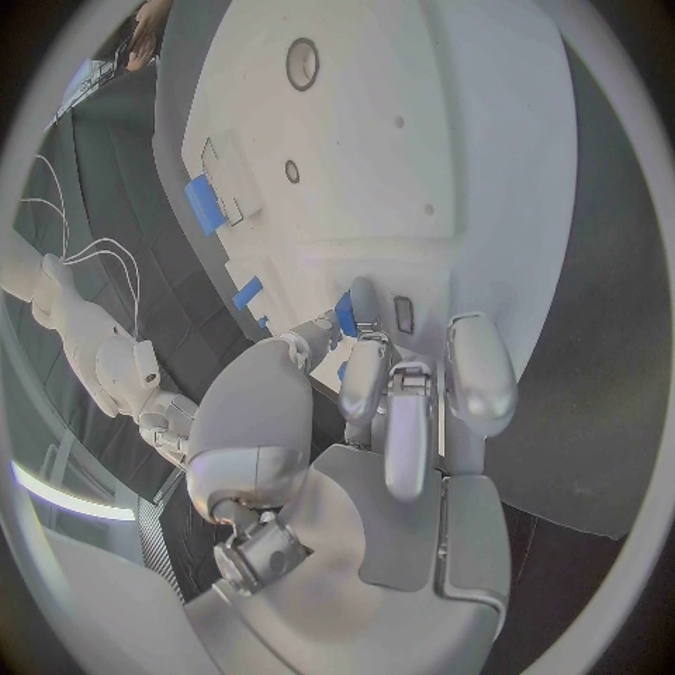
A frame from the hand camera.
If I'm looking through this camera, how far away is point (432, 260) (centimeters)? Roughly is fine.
9 centimeters or so.

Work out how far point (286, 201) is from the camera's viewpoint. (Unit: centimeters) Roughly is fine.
About 12 centimeters from the camera.

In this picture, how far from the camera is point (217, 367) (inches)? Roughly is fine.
Depth: 41 inches.

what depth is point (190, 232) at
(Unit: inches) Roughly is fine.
Maybe 16 inches.

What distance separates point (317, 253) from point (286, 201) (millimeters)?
Around 39 millimeters, point to point.

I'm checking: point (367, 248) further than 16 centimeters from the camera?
No.

